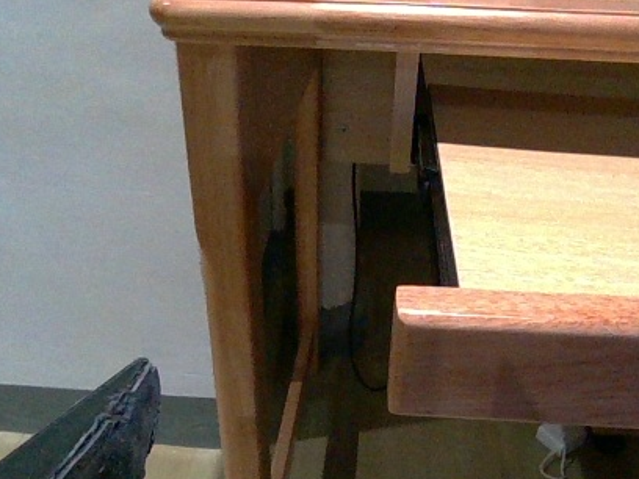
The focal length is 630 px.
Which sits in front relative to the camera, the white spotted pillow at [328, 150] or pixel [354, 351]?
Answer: I can't find the white spotted pillow in this picture.
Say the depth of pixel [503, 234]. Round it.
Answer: Approx. 0.29 meters
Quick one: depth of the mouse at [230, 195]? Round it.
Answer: I can't see the mouse here.
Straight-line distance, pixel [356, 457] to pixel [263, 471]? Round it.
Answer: Approx. 0.40 meters
